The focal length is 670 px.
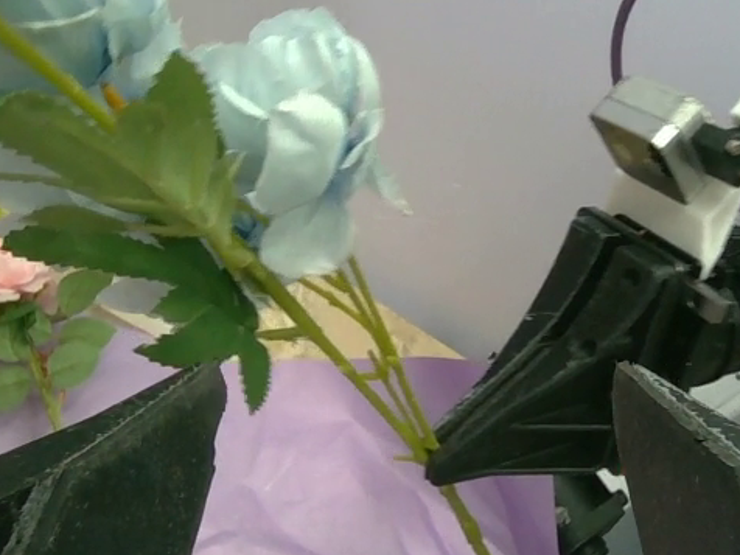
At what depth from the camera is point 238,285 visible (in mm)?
162

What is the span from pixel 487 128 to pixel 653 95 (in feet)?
1.58

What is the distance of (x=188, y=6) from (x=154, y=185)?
69.9 centimetres

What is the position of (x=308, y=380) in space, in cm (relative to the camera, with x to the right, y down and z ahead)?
(-5.7, 9.9, 66.3)

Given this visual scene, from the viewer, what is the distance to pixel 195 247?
15.2 centimetres

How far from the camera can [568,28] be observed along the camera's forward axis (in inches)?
25.14

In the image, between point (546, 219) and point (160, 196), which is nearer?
point (160, 196)

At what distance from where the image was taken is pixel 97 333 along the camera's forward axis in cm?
54.2

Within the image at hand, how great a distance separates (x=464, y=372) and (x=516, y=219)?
9.81 inches

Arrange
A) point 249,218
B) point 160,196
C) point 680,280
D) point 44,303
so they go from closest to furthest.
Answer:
point 160,196 → point 249,218 → point 680,280 → point 44,303

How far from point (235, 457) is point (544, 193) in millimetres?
419

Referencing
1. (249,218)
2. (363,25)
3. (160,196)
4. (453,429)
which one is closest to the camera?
(160,196)

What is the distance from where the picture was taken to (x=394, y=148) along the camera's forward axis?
75.4cm

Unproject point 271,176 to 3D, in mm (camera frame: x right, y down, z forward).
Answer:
(-20, -21, 145)

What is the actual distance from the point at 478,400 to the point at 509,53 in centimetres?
49.7

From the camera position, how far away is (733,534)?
8.2cm

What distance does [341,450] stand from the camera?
614 millimetres

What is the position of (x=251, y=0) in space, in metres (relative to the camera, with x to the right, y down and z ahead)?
(-0.124, -0.294, 0.725)

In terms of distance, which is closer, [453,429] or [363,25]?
[453,429]

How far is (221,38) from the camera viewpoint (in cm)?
75.5

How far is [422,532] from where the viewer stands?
0.54 meters

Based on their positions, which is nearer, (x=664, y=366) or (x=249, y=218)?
(x=249, y=218)
